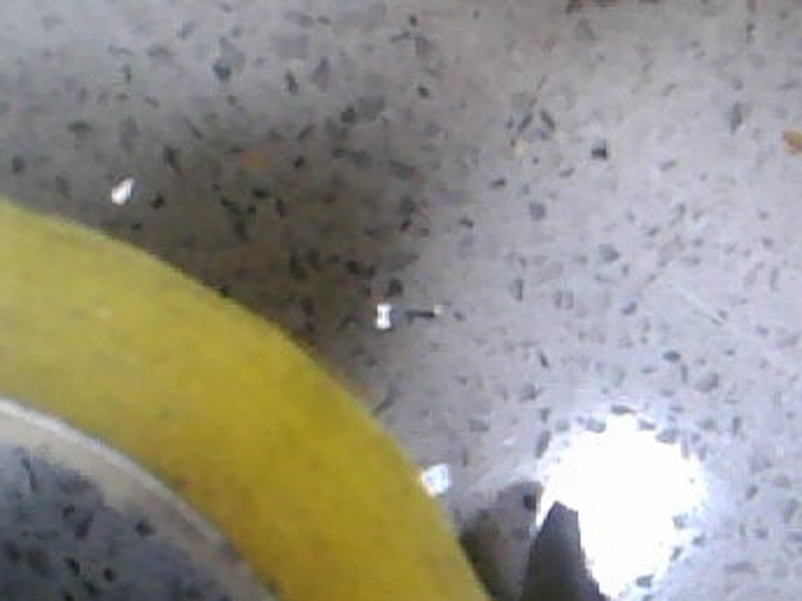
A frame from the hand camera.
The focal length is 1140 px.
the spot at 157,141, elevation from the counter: 0.00 m
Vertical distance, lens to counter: 0.14 m
